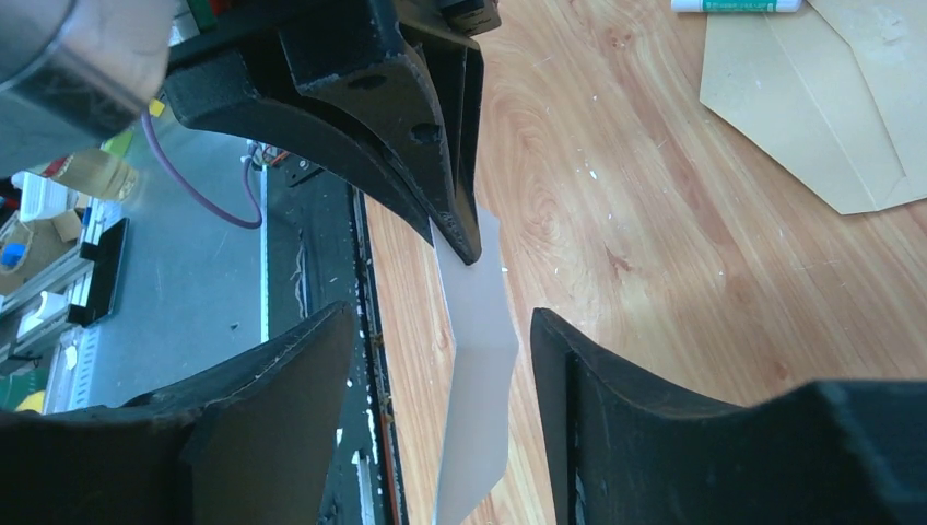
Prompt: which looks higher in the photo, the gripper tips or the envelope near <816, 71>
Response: the envelope near <816, 71>

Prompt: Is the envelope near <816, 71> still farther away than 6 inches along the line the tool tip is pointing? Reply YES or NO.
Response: YES

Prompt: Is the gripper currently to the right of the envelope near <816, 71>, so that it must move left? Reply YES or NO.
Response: NO

